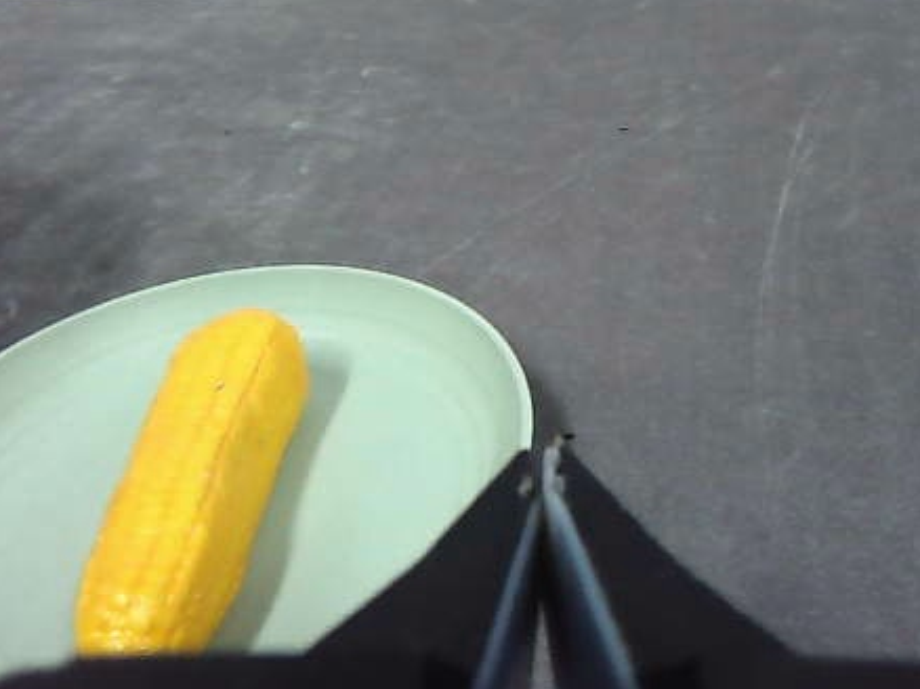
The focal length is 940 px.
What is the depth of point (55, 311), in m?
0.40
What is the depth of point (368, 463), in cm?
30.5
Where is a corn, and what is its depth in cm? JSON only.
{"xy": [171, 555], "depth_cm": 23.6}
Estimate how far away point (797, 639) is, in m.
0.25
